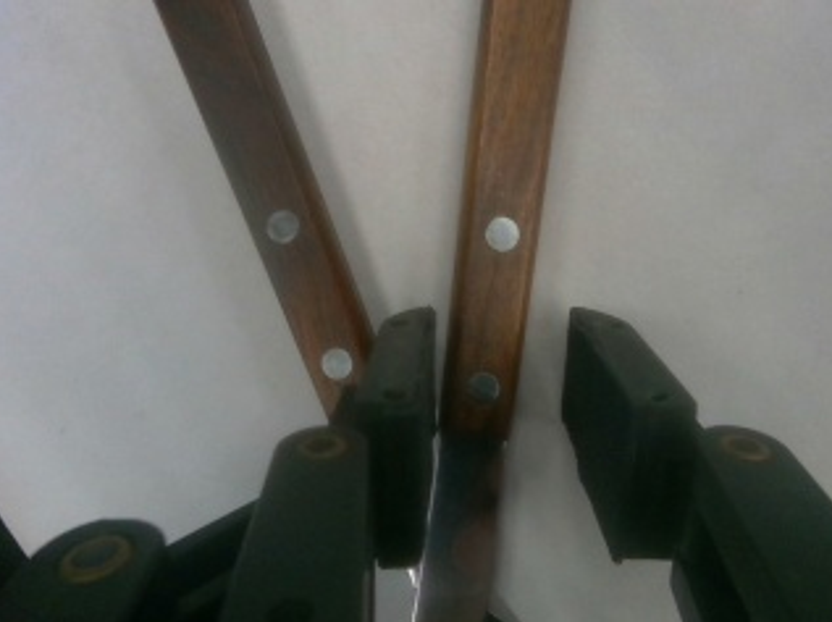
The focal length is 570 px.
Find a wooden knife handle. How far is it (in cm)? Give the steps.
Location: (208, 24)
Endpoints: (242, 209), (313, 180)
Apparent size = √((313 − 242)² + (209 − 180)²) = 77 px
True size ≈ 1.4 cm
Distance = focal length × true size / apparent size = 570 × 1.4 / 77 = 10.4 cm
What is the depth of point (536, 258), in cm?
11.2
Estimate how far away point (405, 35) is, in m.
0.111
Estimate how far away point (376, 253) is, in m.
0.113
